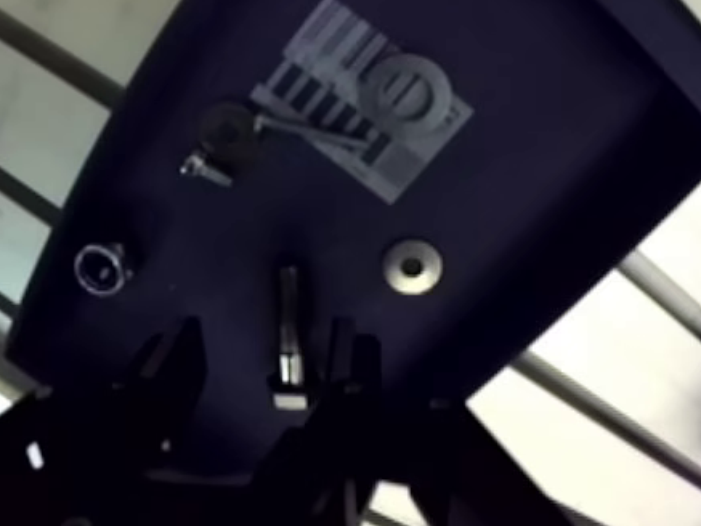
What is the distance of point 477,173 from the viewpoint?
0.553 ft

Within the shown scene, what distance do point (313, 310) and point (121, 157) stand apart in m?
0.076

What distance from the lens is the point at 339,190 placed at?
6.87 inches

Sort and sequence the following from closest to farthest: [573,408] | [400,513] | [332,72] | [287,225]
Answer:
[332,72], [287,225], [573,408], [400,513]

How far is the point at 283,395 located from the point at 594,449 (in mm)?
125

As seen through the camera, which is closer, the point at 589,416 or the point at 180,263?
the point at 180,263

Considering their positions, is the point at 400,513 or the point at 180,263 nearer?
the point at 180,263

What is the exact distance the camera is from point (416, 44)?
0.154 meters

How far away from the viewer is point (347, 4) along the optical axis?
150mm

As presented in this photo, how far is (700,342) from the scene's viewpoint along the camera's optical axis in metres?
0.195

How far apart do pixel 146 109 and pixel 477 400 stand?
0.146 metres

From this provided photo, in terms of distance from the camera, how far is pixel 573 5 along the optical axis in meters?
0.145

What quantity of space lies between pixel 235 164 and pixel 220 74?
2.6cm

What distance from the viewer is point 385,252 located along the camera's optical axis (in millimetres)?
182

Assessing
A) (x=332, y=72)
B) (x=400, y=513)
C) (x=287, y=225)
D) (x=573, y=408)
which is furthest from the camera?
(x=400, y=513)

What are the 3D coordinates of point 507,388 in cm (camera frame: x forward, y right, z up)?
(20.9, 5.5, -4.4)

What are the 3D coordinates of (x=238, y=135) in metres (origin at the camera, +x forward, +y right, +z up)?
(0.168, -0.031, 0.036)

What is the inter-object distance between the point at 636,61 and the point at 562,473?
16.1 cm

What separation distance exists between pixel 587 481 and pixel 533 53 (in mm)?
172

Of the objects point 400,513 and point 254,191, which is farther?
point 400,513

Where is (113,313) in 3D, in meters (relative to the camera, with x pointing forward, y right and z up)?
(0.200, -0.082, -0.017)

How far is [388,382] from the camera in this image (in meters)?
0.203

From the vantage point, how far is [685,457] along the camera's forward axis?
22.7 centimetres
